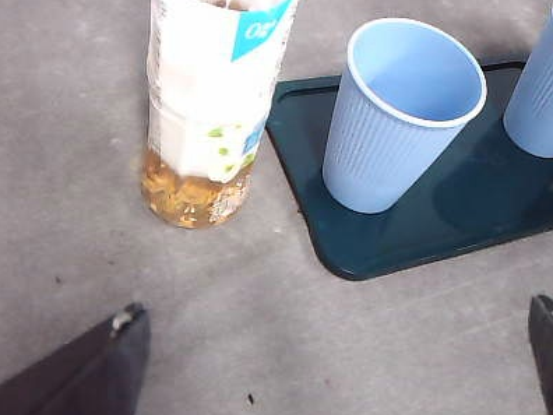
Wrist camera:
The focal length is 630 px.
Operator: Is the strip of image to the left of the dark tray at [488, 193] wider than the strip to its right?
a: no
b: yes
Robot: b
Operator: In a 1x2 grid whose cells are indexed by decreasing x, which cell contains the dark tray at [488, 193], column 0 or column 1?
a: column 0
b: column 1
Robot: a
